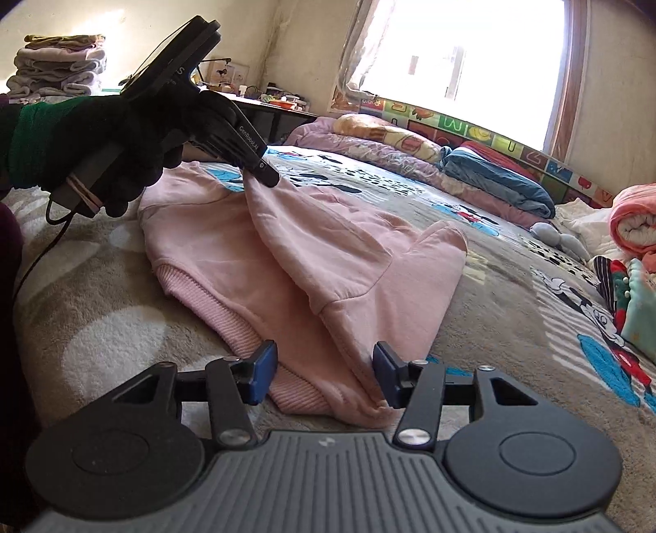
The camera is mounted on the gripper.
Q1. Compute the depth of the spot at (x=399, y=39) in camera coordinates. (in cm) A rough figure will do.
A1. 151

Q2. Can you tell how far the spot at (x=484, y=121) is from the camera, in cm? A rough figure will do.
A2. 150

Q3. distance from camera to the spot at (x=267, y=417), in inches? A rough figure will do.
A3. 5

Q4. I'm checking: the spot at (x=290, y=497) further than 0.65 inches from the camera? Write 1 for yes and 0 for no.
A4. 1

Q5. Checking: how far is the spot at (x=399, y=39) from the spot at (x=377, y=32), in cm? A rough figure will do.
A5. 17

